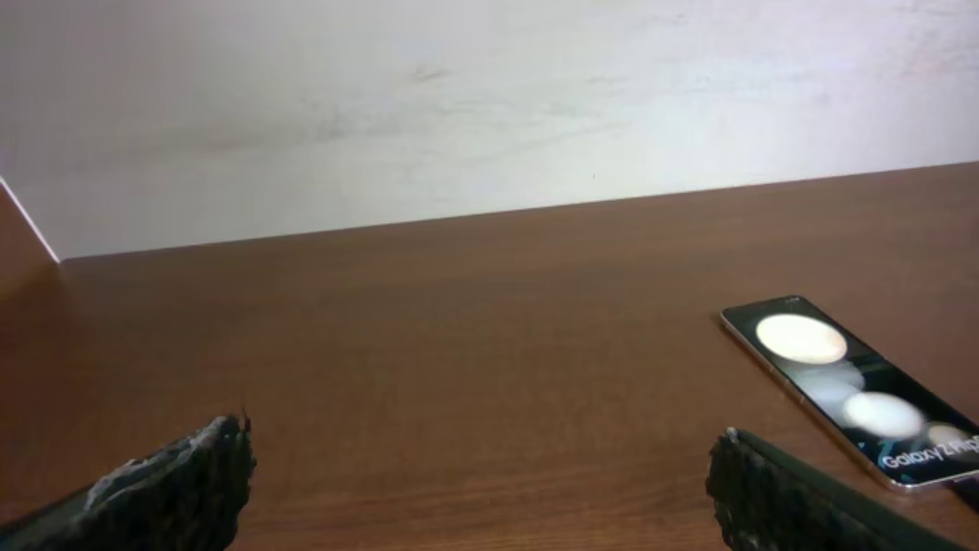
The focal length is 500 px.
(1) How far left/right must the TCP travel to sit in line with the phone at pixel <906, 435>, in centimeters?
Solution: Around 23.6 cm right.
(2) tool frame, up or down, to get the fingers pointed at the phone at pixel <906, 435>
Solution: It's down.
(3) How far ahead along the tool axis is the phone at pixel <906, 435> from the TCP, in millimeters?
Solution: About 141 mm along the axis.
